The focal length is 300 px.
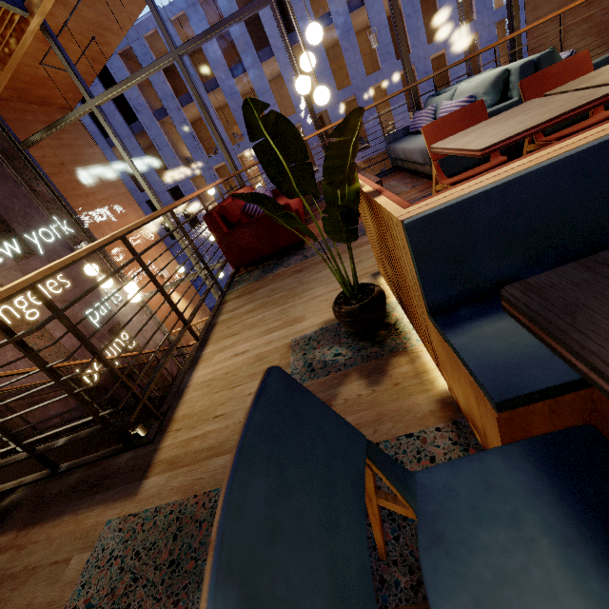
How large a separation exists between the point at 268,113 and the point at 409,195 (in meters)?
3.18

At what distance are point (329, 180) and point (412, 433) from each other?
3.85 feet

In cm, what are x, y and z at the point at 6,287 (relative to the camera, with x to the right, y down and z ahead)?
(-137, -8, 140)

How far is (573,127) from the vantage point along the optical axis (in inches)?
82.9

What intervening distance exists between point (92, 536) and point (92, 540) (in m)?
0.02

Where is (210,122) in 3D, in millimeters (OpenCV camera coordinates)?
(-1933, -3759, 6281)

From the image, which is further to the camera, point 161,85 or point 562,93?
point 161,85

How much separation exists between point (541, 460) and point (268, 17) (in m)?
25.1

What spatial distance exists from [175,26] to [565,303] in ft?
89.5

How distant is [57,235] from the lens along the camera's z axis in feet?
21.7

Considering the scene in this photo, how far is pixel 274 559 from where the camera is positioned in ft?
1.06

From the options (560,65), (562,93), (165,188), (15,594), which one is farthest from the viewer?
(165,188)

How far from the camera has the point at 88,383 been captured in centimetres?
584

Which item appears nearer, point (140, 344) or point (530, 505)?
point (530, 505)

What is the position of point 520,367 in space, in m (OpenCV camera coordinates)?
(0.55, 0.16, 0.78)

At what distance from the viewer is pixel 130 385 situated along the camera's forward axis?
1.89m

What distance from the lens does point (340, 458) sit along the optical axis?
0.51 m

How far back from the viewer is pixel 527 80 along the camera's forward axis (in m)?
2.12

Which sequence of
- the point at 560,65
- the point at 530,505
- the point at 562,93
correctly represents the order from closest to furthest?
1. the point at 530,505
2. the point at 562,93
3. the point at 560,65

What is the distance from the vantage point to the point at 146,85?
21469mm

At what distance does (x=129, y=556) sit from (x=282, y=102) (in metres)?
31.0

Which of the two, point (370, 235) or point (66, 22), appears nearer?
point (370, 235)

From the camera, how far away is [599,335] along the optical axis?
1.33 feet
